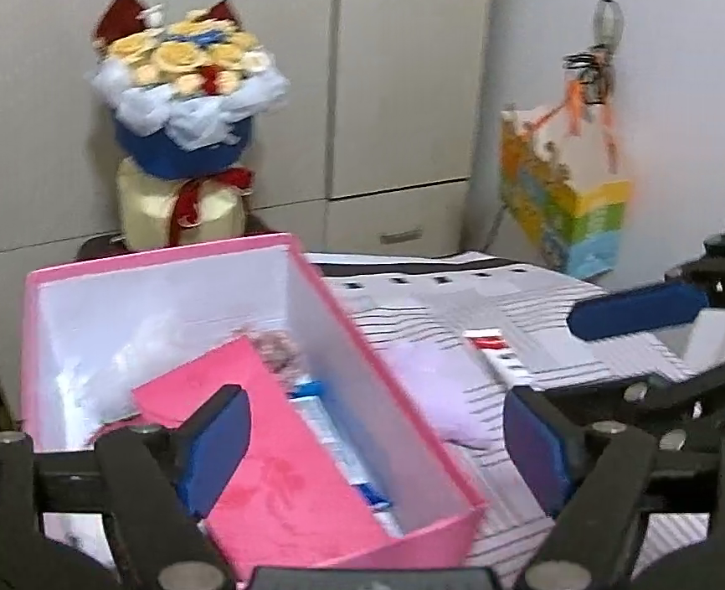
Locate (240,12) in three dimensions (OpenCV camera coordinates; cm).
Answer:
(-20.6, -46.9, 96.0)

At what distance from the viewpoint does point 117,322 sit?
461 millimetres

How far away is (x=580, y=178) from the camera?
0.895 metres

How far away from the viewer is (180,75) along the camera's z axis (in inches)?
28.70

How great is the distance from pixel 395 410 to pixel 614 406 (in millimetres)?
191

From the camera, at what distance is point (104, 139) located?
3.155 feet

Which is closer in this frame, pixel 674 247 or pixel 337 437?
pixel 337 437

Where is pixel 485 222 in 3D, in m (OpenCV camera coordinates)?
(0.275, -0.160, 1.372)

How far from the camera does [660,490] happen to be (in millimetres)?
89

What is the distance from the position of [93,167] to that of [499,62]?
2.733ft

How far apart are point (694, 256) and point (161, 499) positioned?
0.922m

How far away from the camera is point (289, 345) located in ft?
1.484

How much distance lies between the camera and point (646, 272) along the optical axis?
936mm

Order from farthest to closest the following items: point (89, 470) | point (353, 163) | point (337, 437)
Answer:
1. point (353, 163)
2. point (337, 437)
3. point (89, 470)

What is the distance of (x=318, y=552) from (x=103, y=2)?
0.877 m

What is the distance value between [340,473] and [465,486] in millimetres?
103

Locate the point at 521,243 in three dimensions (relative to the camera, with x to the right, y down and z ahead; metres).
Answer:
(0.321, -0.102, 1.229)

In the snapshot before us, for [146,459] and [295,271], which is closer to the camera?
[146,459]

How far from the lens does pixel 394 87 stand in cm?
116.6

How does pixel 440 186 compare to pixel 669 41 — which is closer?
pixel 669 41

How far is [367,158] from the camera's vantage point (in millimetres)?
1221

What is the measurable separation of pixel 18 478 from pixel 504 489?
39.7 centimetres

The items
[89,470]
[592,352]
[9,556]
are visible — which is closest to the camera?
[9,556]
